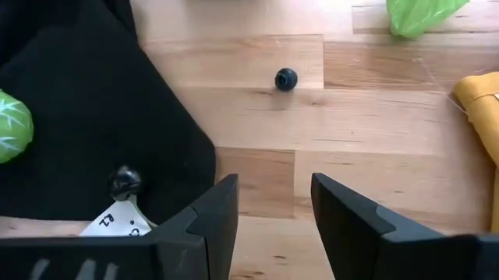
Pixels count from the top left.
How far the fingers are from the small dark ball at pixel column 286, row 77? No need to be exact. I'd put it at 86 millimetres.
